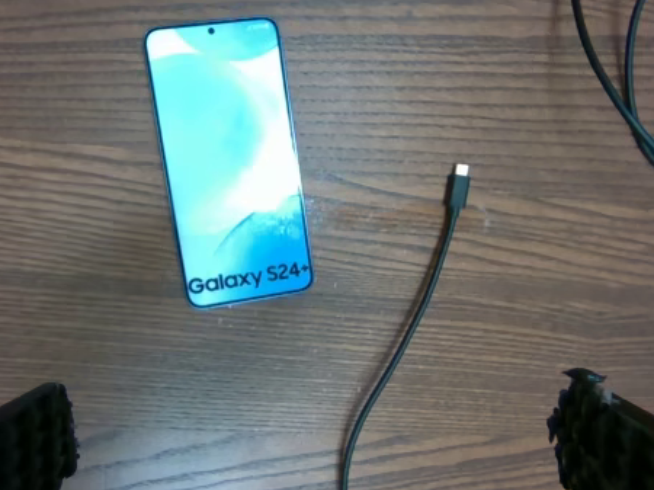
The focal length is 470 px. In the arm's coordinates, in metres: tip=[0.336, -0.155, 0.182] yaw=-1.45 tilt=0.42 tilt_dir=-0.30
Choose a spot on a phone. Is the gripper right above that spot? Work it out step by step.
Phone: at (230, 163)
Spot straight below the gripper: (243, 277)
Offset right in the picture ~ -0.007 m
Offset up in the picture ~ 0.064 m
Picture right, in the arm's axes = (cos(yaw), sin(yaw)) = (cos(-1.45), sin(-1.45)) = (0.121, -0.993)
Picture up, in the arm's axes = (-sin(yaw), cos(yaw)) = (0.993, 0.121)
Move = offset right * picture right + offset up * picture up = -0.007 * (0.121, -0.993) + 0.064 * (0.993, 0.121) = (0.063, 0.015) m
Target = tip + move = (0.336, -0.155) + (0.063, 0.015) = (0.399, -0.140) m
Distance to move = sqrt(0.063**2 + 0.015**2) = 0.065 m
Lined up (within 0.02 m)? 0.065 >= 0.02, so no
